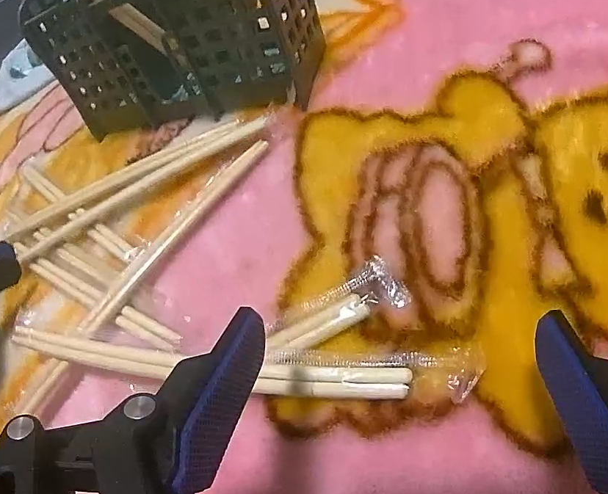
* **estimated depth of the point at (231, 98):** 256 mm
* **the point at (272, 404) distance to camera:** 159 mm
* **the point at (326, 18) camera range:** 296 mm
